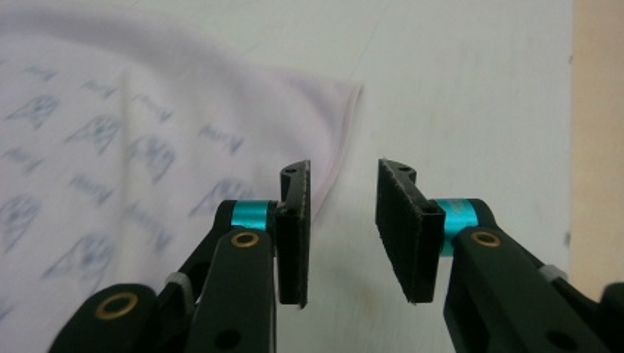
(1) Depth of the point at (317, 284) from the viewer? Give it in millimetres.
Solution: Around 133 mm.
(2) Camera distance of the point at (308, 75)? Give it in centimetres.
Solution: Maybe 20.5 cm.
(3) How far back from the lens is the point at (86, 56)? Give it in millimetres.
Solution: Around 232 mm.
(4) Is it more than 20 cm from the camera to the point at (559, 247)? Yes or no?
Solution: no
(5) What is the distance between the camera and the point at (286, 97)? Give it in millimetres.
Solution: It's 195 mm away.
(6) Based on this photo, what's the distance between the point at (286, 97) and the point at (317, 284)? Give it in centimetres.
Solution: Looks like 11.3 cm.
